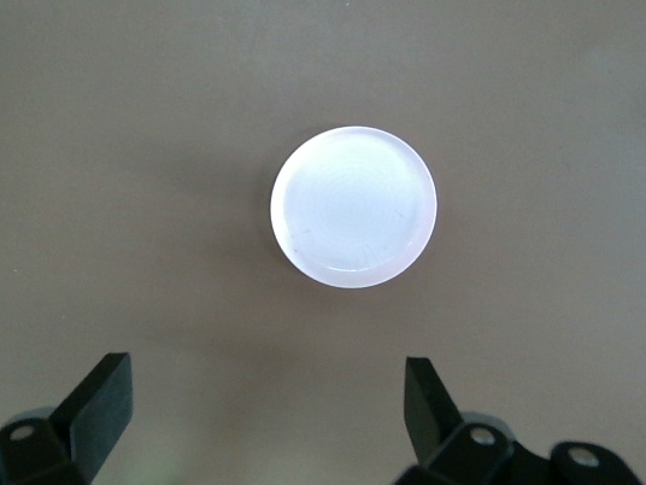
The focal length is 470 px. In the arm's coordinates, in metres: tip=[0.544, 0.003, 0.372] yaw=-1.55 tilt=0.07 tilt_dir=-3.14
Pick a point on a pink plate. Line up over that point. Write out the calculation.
Pink plate: at (353, 208)
Spot straight below the gripper: (290, 191)
Gap right in the image: about 0.072 m
Gap up in the image: about -0.021 m
Image right, in the arm's axes = (cos(yaw), sin(yaw)) = (cos(-1.55), sin(-1.55)) = (0.021, -1.000)
Image up, in the arm's axes = (-sin(yaw), cos(yaw)) = (1.000, 0.021)
Move = gap right * image right + gap up * image up = 0.072 * (0.021, -1.000) + (-0.021) * (1.000, 0.021) = (-0.019, -0.072) m
New position = tip + move = (0.544, 0.003) + (-0.019, -0.072) = (0.525, -0.069) m
Length of the move = sqrt((-0.019)^2 + (-0.072)^2) = 0.074 m
Lined up to begin with (within 0.02 m)? 0.074 >= 0.02, so no
